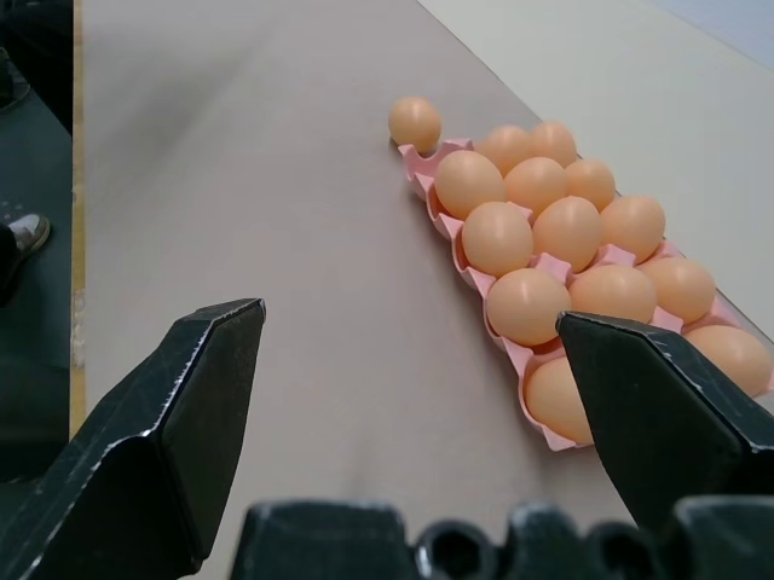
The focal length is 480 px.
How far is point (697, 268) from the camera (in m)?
0.260
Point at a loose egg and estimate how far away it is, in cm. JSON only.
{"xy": [415, 122], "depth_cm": 36.2}
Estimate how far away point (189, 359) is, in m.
0.066
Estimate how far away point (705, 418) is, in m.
0.061
